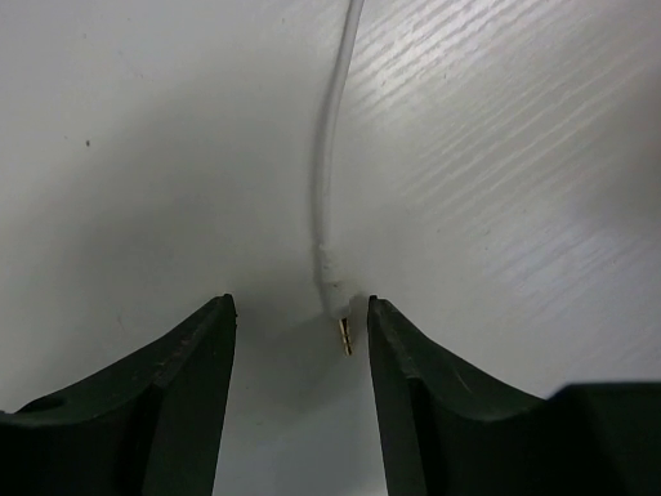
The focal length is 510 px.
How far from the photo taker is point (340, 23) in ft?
0.438

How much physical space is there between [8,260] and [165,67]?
0.240ft

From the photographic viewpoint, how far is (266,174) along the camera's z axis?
0.467 ft

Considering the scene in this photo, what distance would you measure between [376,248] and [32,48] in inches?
4.27

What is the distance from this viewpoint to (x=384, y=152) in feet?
0.467

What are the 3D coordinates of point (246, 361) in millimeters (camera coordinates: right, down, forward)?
(-26, 35, 156)

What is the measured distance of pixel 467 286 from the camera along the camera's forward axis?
153mm

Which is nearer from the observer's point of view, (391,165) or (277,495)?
(391,165)

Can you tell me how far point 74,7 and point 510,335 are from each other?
0.510 ft

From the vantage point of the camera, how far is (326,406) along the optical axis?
0.529 feet

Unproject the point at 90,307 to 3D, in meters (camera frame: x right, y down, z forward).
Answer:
(-0.072, 0.018, 0.150)

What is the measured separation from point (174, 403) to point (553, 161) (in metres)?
0.119

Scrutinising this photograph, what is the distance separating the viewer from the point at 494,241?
150 mm

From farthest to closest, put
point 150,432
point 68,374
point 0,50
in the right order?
point 68,374, point 0,50, point 150,432

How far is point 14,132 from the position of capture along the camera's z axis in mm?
137

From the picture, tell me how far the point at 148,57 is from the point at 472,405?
11.8cm

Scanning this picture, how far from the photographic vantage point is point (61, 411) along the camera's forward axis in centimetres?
6.8

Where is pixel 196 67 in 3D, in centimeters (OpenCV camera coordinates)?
(-3.6, -4.9, 13.5)

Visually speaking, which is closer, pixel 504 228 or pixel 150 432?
pixel 150 432

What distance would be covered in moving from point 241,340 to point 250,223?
0.037 m

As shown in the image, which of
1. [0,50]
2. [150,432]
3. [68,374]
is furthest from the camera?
[68,374]

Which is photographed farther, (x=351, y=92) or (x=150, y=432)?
(x=351, y=92)

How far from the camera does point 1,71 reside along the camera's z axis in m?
0.133
